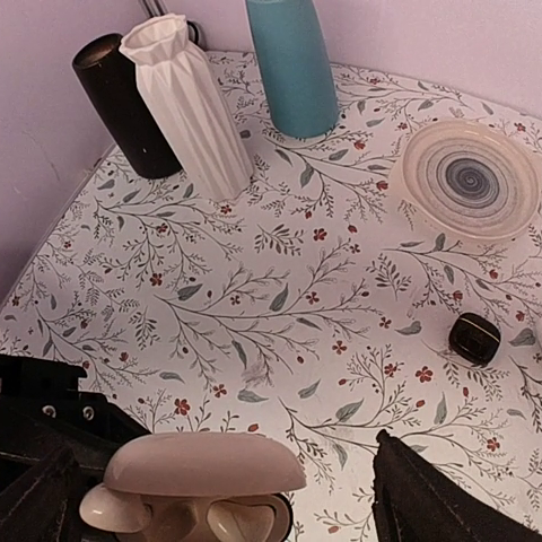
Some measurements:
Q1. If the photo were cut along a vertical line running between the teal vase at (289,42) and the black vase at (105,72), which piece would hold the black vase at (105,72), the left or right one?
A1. left

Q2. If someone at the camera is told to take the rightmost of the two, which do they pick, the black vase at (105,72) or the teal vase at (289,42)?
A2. the teal vase

